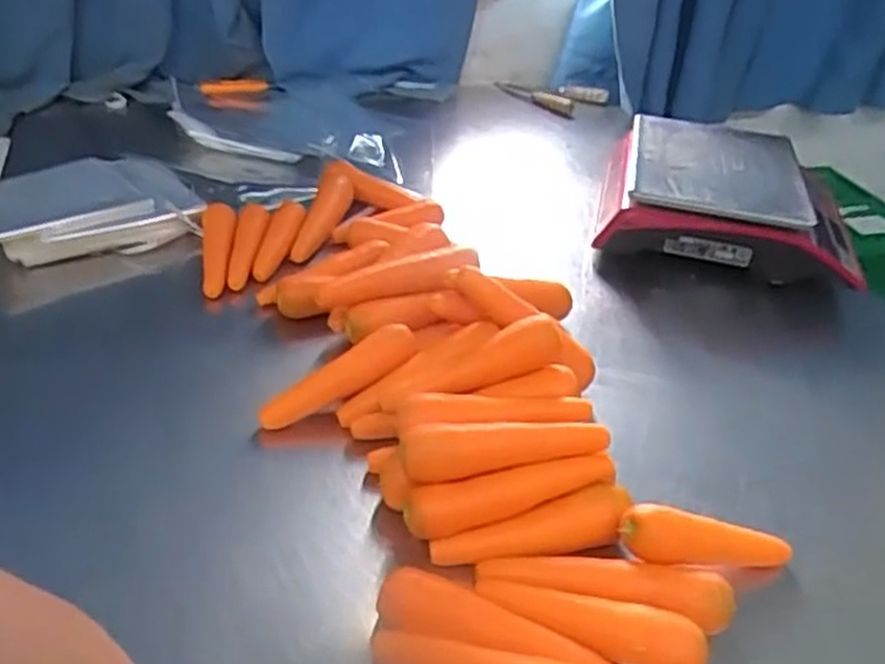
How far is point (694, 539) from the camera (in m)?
0.601
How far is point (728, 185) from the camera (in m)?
1.019
